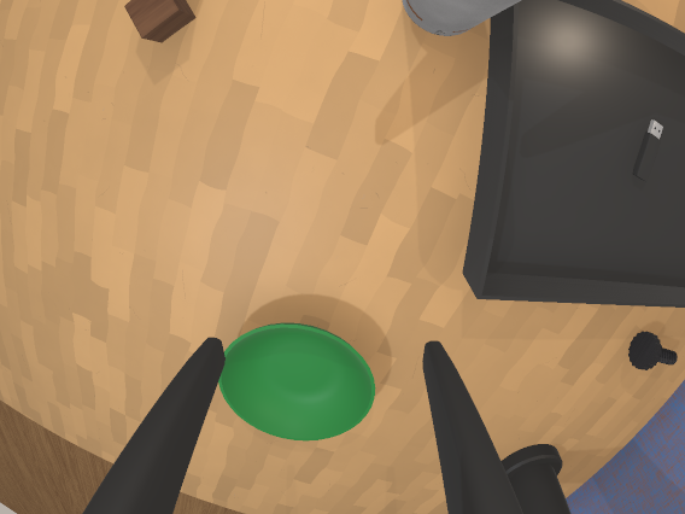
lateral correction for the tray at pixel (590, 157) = right
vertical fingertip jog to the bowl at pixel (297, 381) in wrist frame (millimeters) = 148 down
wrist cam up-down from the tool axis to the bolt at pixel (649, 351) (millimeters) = 101 down
